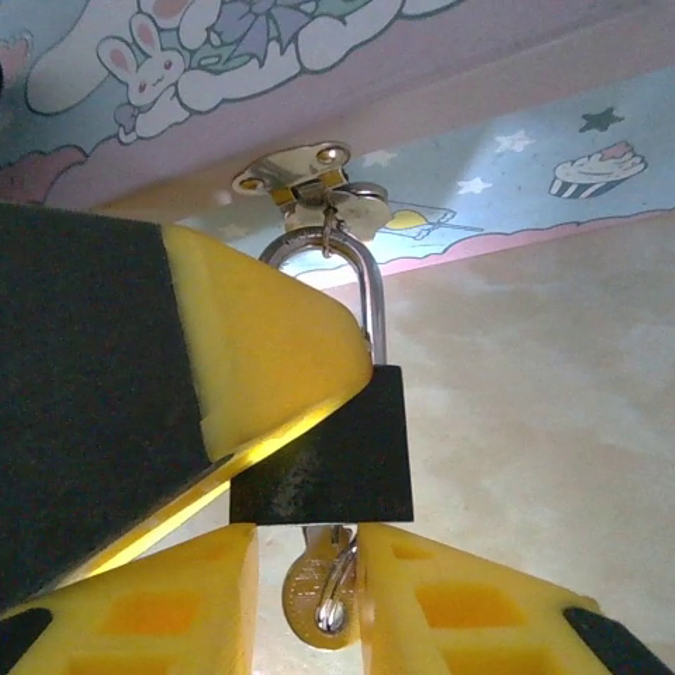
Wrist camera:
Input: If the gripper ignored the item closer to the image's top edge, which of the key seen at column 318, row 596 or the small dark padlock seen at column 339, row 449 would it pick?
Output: the key
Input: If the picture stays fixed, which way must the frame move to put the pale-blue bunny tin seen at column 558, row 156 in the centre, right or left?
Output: right
